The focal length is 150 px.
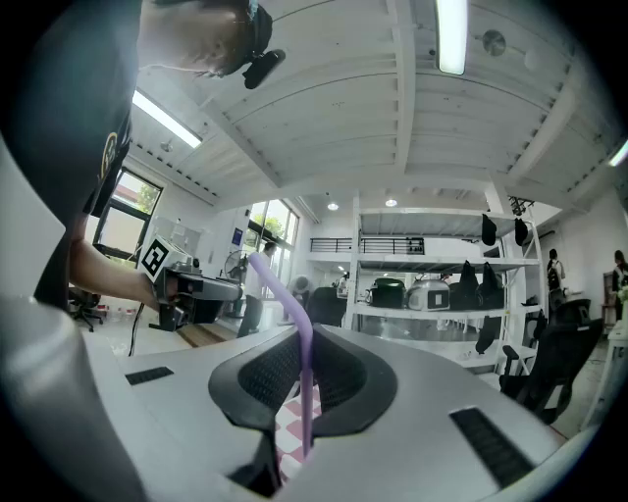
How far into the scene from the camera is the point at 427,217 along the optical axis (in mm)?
1146

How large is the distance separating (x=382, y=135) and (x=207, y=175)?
307.1 cm

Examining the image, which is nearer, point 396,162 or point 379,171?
point 396,162

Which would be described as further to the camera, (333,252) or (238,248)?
(333,252)

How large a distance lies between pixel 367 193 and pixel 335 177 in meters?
3.112

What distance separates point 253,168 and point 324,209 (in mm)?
4822

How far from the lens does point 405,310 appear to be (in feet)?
3.225

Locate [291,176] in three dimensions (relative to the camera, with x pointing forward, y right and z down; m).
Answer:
(2.405, -0.381, -1.274)

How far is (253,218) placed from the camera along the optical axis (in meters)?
4.477

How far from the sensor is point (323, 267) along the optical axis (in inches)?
250.60

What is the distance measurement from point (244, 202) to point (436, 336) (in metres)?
5.218

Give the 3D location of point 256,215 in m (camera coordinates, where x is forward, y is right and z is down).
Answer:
(4.586, -1.866, -1.143)

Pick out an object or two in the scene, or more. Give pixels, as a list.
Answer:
- purple bendy straw (306, 382)

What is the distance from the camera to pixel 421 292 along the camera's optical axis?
103.7 centimetres

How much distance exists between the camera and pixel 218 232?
3257mm

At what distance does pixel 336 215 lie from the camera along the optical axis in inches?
256.05

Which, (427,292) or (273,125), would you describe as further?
(273,125)

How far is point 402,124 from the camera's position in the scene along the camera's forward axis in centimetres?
108.2
